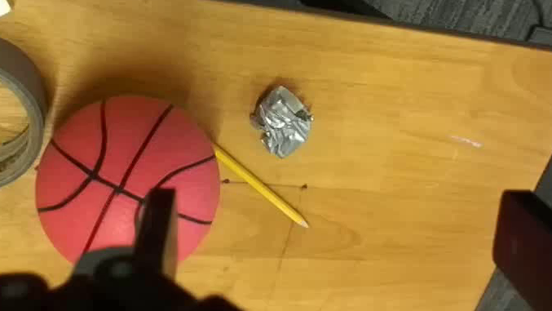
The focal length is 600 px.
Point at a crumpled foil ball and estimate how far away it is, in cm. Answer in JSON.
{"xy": [283, 121], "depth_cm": 44.6}
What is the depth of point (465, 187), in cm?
54.0
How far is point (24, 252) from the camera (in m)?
0.47
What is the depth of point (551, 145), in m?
0.54
